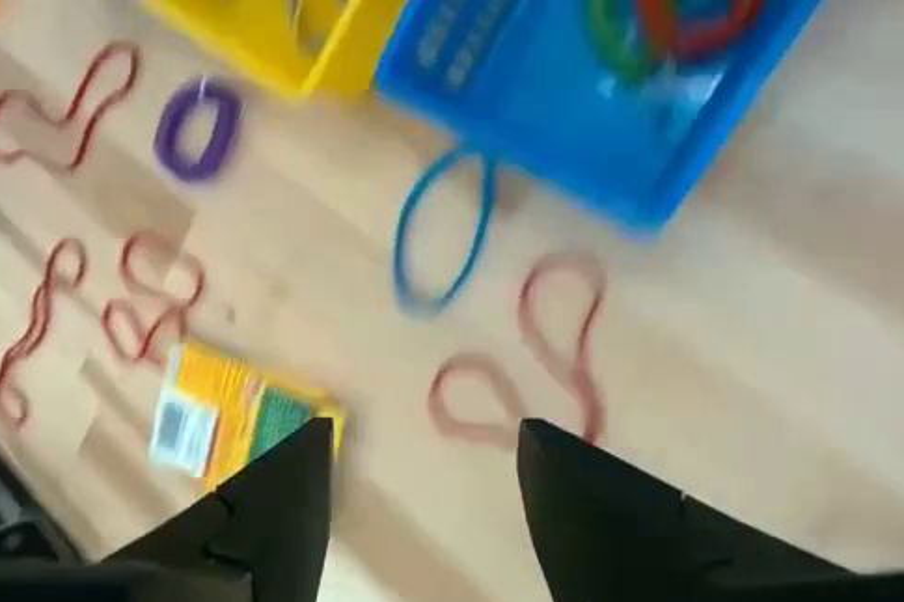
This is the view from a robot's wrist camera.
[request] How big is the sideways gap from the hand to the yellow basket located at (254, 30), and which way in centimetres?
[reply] 6.8 to the left
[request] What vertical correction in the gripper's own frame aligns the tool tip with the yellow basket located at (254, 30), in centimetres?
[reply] 9.3 up
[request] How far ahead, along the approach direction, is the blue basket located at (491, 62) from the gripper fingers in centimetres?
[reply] 18.0
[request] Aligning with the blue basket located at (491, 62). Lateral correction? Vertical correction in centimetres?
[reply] 3.9 to the right and 7.5 up
